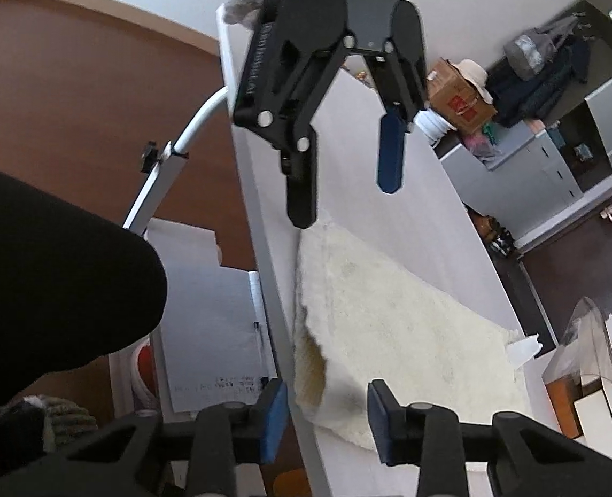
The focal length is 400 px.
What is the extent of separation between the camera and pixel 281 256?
21.8 centimetres

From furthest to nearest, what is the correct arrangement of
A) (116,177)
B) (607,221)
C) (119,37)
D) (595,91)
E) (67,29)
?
(607,221) → (595,91) → (119,37) → (67,29) → (116,177)

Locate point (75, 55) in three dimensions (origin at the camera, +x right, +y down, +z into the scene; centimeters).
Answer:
(-85.8, -74.7, 117.4)

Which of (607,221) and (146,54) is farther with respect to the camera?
(607,221)

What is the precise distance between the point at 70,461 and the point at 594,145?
3.668 m

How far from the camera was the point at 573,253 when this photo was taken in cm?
301.6

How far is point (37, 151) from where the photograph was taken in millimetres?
884

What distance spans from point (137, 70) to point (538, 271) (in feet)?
11.432

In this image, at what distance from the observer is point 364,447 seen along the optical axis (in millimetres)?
167

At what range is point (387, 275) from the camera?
270mm

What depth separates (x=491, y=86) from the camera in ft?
7.090

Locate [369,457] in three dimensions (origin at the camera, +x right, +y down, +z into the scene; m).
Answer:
(0.029, 0.097, 0.166)

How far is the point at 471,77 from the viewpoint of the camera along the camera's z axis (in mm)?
1947

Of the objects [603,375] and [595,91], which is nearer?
[603,375]

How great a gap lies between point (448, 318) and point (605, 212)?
3612 millimetres

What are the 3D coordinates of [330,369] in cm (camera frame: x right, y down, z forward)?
(1.1, 5.5, 17.8)

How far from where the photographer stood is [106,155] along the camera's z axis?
1.042 m

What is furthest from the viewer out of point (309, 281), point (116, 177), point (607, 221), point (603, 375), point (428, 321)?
point (607, 221)

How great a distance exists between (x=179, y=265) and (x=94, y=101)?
91.8cm

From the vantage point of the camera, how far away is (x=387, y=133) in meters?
0.251

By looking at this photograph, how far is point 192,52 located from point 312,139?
183.0 cm

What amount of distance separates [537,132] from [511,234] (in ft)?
4.161
